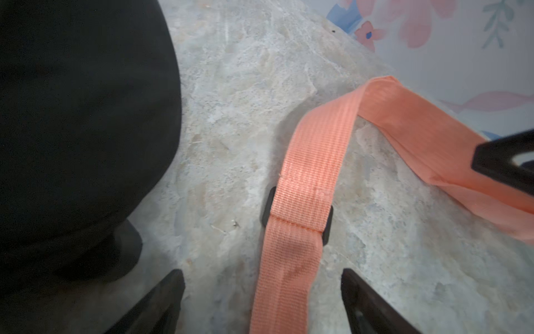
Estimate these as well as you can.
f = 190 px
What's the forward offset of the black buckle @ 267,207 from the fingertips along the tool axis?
Approximately 0.045 m.
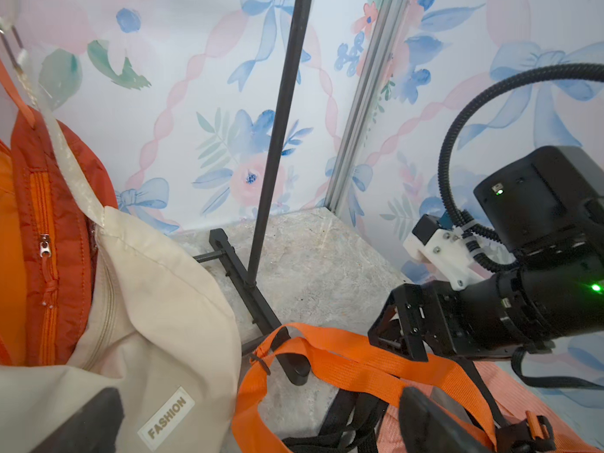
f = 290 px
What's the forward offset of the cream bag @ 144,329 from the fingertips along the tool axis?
Approximately 0.179 m.
